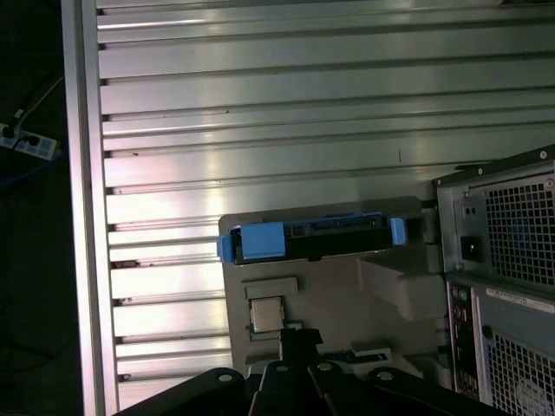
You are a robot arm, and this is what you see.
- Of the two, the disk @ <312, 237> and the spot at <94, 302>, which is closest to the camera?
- The disk @ <312, 237>
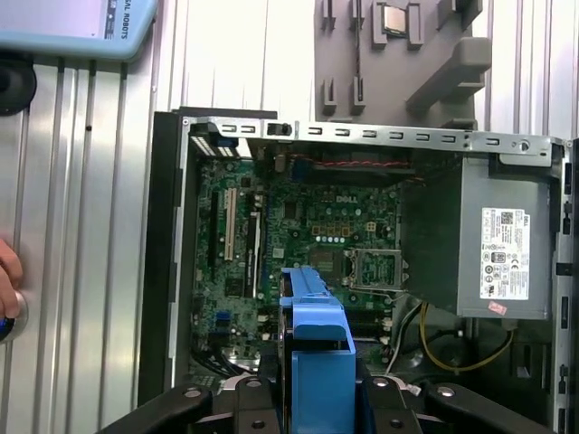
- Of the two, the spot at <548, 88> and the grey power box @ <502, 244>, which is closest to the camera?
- The grey power box @ <502, 244>
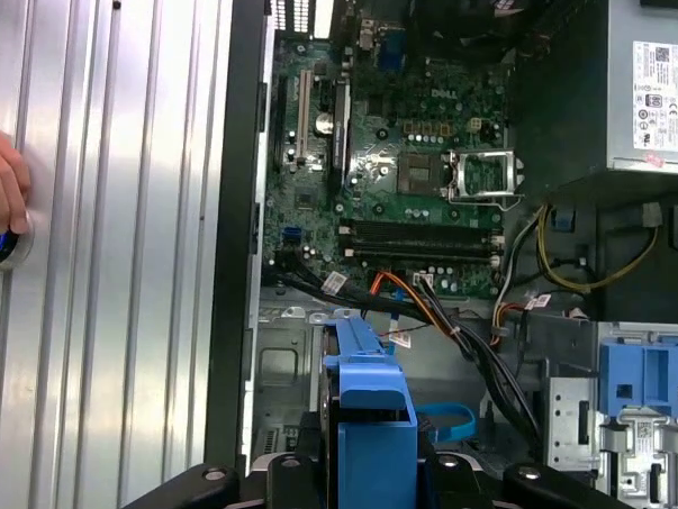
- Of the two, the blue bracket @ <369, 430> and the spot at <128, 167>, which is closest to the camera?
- The blue bracket @ <369, 430>
